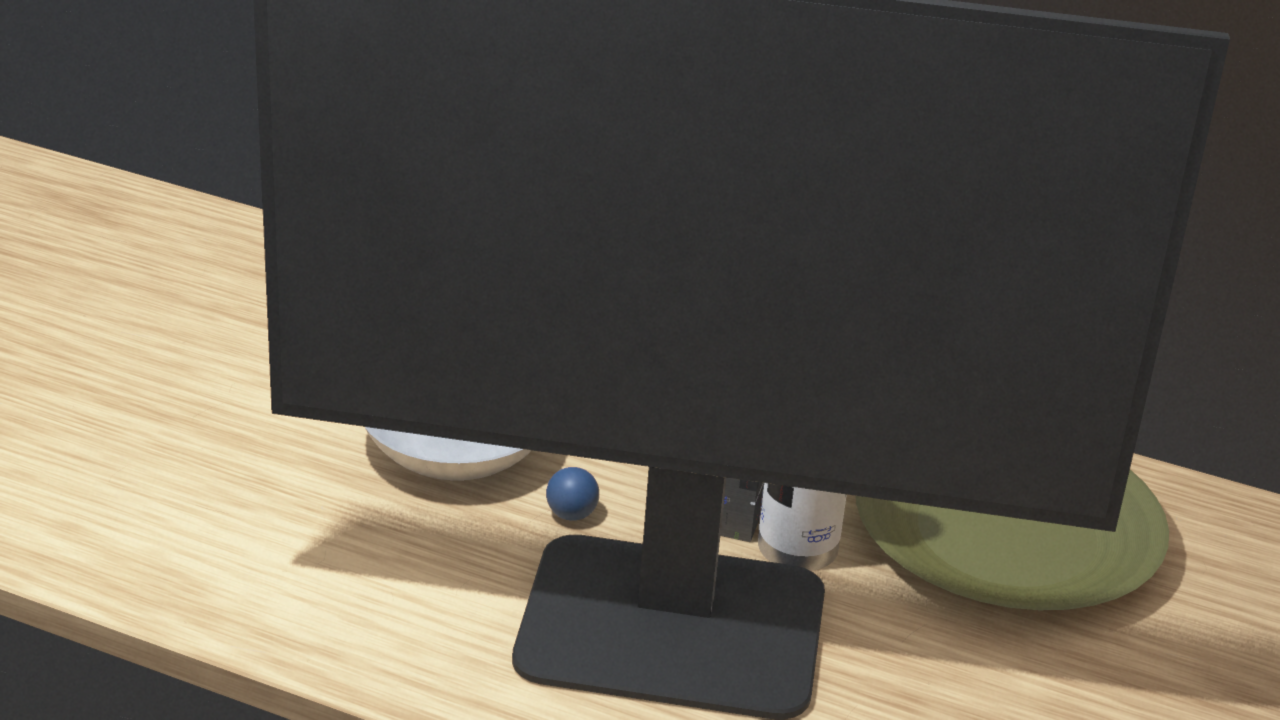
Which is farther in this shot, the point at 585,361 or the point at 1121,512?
the point at 1121,512

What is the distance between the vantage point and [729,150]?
1358mm

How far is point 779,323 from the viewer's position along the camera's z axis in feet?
4.665

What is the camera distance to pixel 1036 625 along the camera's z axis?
5.293ft

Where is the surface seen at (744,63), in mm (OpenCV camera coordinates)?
(66, -186, 1323)

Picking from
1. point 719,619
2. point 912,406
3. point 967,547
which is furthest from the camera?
point 967,547

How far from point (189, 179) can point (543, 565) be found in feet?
6.557

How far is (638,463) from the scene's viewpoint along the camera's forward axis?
150.3 cm

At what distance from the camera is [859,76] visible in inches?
51.81

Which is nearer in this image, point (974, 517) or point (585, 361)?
point (585, 361)

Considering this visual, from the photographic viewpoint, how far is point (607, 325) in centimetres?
144.4

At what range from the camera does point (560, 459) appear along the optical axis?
175.6cm

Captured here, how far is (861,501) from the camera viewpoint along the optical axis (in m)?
1.692

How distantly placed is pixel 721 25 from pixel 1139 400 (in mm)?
381

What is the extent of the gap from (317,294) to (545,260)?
168 millimetres

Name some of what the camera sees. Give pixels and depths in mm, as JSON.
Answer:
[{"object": "ball", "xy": [572, 493], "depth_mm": 1660}]

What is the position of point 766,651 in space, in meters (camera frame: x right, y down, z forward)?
(0.093, 0.215, 1.554)

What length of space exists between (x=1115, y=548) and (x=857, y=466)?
32.0 centimetres
